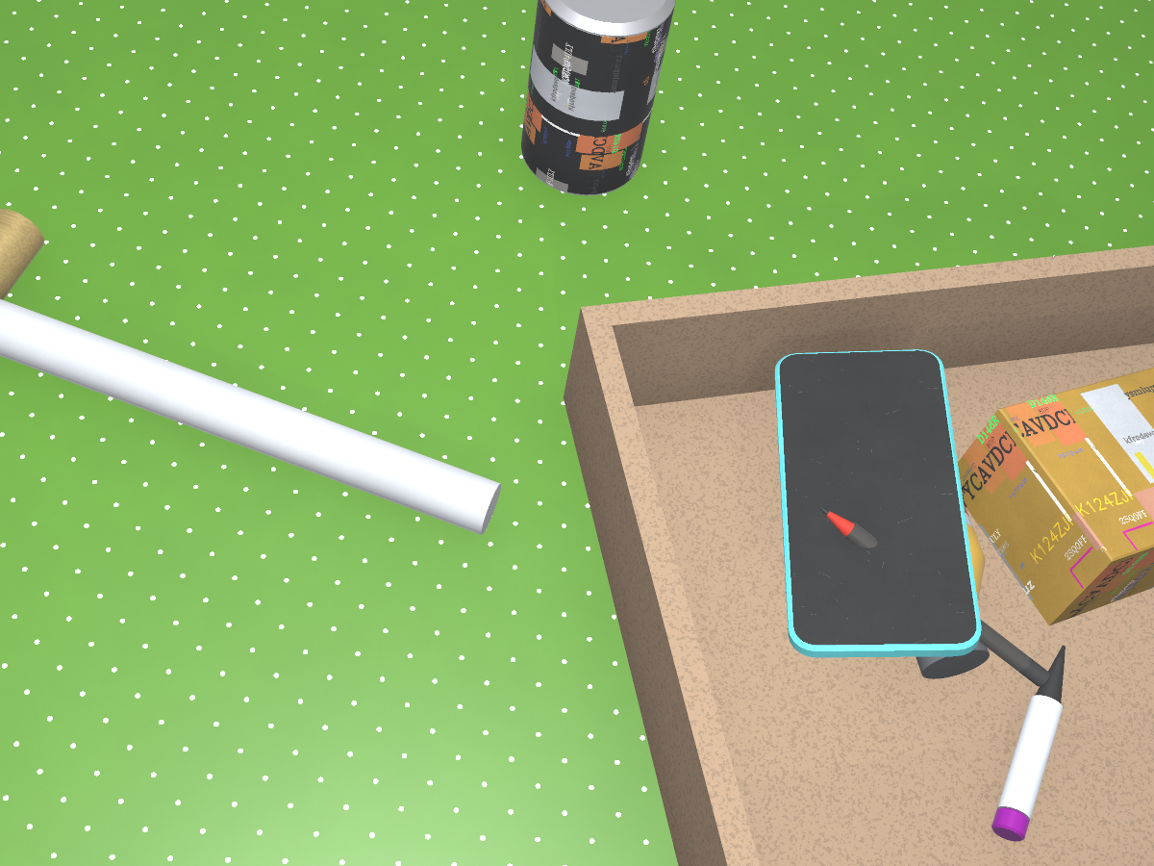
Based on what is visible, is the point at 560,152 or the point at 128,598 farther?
the point at 560,152

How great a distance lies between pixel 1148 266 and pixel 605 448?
28.5 centimetres

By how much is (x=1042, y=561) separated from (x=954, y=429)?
0.435ft

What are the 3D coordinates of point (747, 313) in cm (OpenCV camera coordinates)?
(7.8, -5.5, 67.2)

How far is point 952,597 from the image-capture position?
59.3 cm

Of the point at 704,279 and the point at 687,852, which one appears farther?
the point at 704,279

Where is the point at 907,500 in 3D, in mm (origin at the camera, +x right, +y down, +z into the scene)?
(140, 29, 623)

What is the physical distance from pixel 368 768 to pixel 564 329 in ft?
0.806

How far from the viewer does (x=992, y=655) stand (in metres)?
0.673

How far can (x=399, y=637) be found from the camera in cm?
64.8

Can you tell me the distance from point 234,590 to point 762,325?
10.53 inches

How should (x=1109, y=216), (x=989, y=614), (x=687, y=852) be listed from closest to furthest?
1. (x=687, y=852)
2. (x=989, y=614)
3. (x=1109, y=216)

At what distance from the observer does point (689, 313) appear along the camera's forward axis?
665 millimetres

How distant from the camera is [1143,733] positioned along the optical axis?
0.661m

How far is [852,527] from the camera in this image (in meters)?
0.610

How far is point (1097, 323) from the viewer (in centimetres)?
74.9

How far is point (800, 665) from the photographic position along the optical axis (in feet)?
2.163
